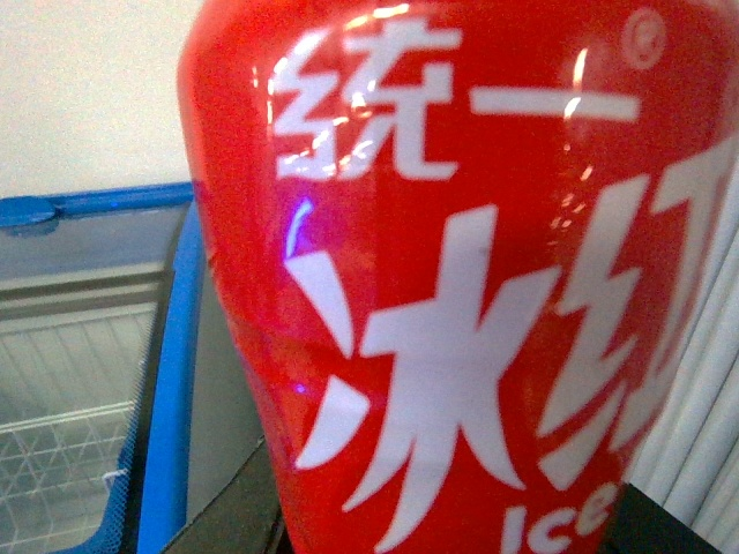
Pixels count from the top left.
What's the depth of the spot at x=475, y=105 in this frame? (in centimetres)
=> 5.5 cm
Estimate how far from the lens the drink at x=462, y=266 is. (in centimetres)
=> 5.7 cm
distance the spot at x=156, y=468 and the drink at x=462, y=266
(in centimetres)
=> 34.4 cm
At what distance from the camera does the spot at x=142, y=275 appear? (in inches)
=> 21.8 in
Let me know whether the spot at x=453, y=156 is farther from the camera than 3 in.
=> no
